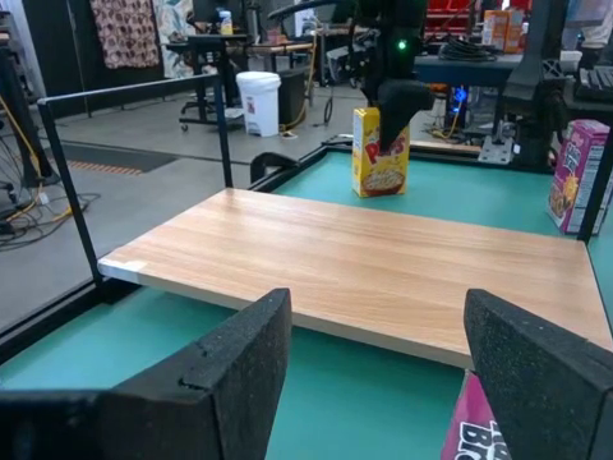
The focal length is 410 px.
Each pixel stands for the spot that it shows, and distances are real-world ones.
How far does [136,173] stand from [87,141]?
1255 mm

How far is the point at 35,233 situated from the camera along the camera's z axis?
2397mm

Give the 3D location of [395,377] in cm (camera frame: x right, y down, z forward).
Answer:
(6.4, 10.5, 29.0)

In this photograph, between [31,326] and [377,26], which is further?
[377,26]

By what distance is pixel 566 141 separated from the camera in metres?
0.465

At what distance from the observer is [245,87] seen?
344.9 centimetres

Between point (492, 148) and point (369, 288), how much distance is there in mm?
519

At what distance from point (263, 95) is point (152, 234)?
3.249m

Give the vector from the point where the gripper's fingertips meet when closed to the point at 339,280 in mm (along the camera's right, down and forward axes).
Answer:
(7, 20, 223)

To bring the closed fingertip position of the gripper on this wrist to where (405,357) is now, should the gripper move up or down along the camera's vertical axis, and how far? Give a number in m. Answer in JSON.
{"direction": "down", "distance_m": 0.076}

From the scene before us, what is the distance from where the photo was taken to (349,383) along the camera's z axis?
0.287 meters

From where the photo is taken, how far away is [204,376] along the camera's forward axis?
63 mm

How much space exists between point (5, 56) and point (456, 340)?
333.6 cm

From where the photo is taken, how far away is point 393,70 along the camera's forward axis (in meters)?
0.512

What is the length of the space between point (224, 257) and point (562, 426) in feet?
1.084

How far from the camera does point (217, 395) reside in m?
0.061

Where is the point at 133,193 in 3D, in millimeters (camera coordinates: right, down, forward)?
(-1087, -230, 2713)

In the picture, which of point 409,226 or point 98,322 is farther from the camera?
point 409,226

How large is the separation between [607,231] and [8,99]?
10.942ft

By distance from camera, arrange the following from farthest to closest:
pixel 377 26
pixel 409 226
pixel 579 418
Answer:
pixel 377 26
pixel 409 226
pixel 579 418

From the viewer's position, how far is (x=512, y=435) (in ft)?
0.255

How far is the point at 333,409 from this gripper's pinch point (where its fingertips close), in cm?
18.9

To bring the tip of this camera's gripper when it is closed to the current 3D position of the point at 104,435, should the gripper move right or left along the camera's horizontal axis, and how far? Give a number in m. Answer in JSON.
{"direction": "left", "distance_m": 0.038}

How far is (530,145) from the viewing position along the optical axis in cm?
64.7

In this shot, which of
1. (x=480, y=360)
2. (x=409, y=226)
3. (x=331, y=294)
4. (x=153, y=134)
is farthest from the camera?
(x=153, y=134)

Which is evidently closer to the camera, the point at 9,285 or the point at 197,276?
the point at 197,276

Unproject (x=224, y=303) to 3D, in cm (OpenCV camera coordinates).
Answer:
(-6.3, 5.7, 32.4)
